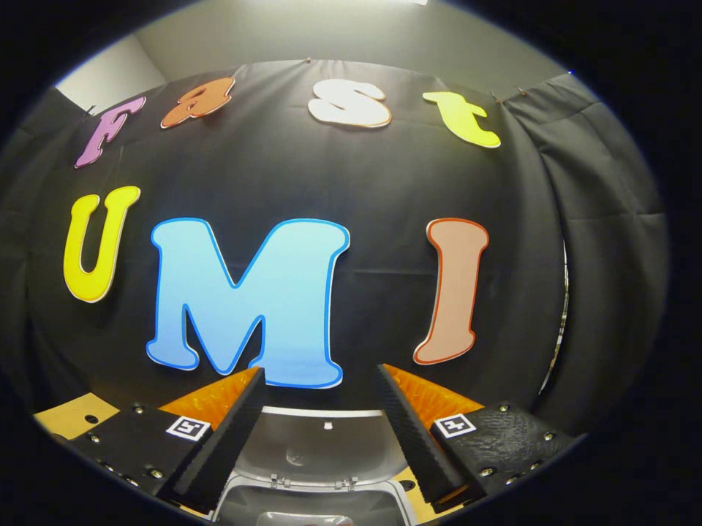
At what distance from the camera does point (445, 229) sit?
403 mm

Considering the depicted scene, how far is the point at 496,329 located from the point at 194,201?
2.243 ft

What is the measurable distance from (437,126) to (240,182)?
0.480m

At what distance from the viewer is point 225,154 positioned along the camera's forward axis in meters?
0.363

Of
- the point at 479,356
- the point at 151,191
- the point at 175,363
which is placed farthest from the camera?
the point at 479,356

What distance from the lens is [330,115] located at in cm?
41.5

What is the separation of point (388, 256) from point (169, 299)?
38.5 cm

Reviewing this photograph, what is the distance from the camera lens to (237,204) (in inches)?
13.76

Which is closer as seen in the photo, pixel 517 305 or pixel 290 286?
pixel 290 286

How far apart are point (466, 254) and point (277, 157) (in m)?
0.409

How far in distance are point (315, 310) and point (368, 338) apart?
104 millimetres

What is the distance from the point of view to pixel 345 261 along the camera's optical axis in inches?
14.29

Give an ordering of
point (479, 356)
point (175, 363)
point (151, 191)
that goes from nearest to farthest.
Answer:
point (175, 363), point (151, 191), point (479, 356)

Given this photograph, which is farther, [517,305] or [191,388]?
[517,305]

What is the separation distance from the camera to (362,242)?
1.223 ft

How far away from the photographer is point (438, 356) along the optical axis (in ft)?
1.282

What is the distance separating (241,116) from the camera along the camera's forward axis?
384mm

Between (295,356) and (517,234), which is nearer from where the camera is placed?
(295,356)

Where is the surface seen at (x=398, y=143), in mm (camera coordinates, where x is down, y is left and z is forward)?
(-281, -108, 423)

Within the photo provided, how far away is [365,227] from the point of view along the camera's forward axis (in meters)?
0.378

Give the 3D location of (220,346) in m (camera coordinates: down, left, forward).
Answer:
(0.152, 0.204, 0.307)

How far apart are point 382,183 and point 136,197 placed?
0.509 meters

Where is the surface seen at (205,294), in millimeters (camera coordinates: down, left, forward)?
(56, 230, 315)
